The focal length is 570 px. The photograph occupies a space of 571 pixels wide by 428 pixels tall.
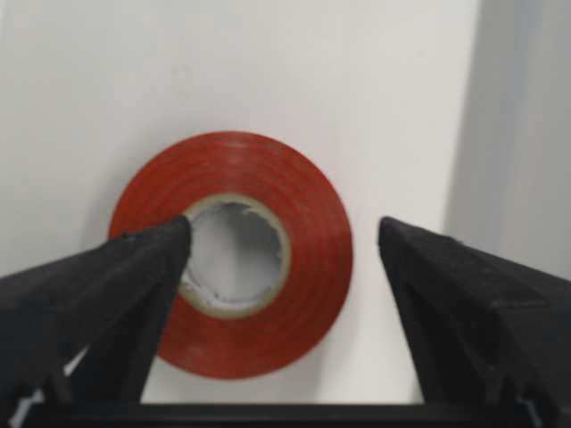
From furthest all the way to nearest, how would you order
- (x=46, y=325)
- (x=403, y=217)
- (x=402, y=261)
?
(x=403, y=217) > (x=402, y=261) > (x=46, y=325)

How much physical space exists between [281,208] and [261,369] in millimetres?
48

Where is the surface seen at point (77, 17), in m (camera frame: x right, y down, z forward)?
(-0.069, -0.067, 0.197)

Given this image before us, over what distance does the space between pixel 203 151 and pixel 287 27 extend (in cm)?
5.6

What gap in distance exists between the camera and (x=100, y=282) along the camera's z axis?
10.8cm

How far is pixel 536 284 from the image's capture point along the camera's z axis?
0.102 meters

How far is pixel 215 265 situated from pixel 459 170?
87 millimetres

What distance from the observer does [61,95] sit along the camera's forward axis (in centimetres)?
19.7

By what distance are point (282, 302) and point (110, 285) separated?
0.069m

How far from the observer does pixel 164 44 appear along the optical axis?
0.639 feet

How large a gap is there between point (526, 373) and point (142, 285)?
3.18 inches

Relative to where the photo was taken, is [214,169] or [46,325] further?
[214,169]

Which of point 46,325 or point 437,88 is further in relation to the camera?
point 437,88

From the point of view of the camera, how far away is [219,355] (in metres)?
0.169

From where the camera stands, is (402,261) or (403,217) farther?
(403,217)

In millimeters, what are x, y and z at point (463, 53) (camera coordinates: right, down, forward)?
(62, -52, 188)

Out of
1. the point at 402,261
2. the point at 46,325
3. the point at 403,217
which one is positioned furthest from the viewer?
the point at 403,217

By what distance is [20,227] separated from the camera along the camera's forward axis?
0.645ft

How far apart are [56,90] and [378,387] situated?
5.88 inches

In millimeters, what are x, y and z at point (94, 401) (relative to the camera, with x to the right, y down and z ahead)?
(-39, 41, 122)

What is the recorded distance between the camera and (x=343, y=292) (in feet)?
0.552

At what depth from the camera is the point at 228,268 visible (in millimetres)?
190

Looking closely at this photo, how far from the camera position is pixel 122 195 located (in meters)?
0.171
